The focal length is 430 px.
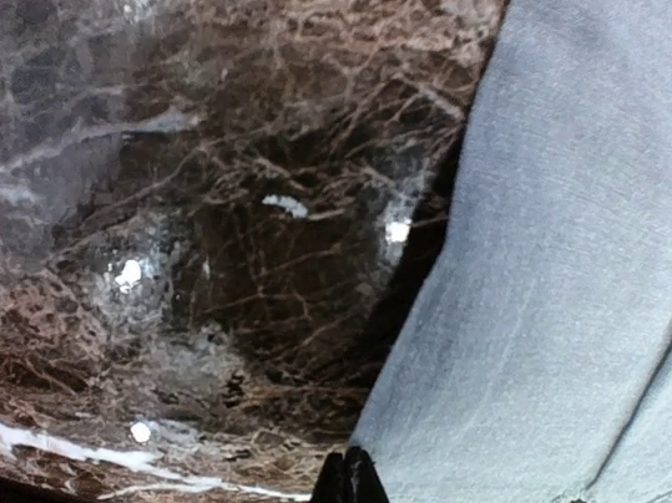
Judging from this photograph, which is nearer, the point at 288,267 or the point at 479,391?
the point at 288,267

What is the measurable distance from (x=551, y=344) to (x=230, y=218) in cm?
8.6

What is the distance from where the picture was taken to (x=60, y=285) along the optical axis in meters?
0.079

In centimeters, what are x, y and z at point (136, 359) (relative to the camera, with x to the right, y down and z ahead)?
(-4.6, 2.5, 9.0)

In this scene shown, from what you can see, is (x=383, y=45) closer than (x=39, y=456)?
Yes

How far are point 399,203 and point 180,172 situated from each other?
4.2 centimetres

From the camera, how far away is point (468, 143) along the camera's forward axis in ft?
0.256

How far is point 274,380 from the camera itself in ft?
0.320

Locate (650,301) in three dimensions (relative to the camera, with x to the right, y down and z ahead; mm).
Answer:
(92, 15, 102)

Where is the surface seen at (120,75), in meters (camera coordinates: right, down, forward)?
(-0.038, -0.030, 0.063)

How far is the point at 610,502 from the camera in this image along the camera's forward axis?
6.10 inches

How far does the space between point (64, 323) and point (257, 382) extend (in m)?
0.048

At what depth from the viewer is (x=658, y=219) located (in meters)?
0.091

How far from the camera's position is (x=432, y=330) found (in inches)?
3.80

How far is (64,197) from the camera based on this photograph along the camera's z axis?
2.81 inches

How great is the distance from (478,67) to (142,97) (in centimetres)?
6.1

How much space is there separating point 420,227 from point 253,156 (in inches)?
1.40

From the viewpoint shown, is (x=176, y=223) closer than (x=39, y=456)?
Yes

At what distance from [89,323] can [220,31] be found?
6.7 cm

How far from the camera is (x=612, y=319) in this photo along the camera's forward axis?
10.2 cm

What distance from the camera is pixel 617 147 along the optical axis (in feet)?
0.267
